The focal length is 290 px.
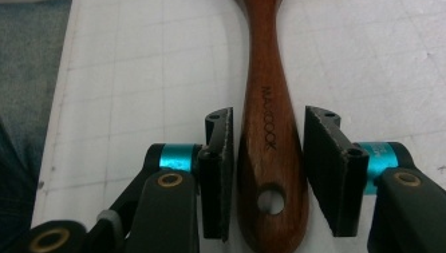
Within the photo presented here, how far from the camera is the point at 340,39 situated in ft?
0.432

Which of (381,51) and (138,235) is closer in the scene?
(138,235)

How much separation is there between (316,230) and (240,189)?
34 mm

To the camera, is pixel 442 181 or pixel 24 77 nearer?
pixel 442 181

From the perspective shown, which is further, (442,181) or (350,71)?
(350,71)

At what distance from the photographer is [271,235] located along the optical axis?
8.0 centimetres

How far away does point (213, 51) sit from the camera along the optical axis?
0.138 m

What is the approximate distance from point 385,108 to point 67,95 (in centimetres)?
13.9

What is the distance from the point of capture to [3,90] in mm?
239

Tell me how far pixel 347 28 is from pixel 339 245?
97 mm

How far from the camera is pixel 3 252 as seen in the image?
0.219 meters

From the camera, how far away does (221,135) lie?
3.07 inches

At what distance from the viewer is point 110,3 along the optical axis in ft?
0.529

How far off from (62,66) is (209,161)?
114 millimetres

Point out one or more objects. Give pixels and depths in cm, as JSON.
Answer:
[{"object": "spoon", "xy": [266, 95], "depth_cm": 9.6}]

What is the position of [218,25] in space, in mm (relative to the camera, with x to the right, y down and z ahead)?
(-2, -50, 144)

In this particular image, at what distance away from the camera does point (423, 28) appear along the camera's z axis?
0.129 metres

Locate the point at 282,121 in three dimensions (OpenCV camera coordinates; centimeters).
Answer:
(1.9, -0.2, 9.2)
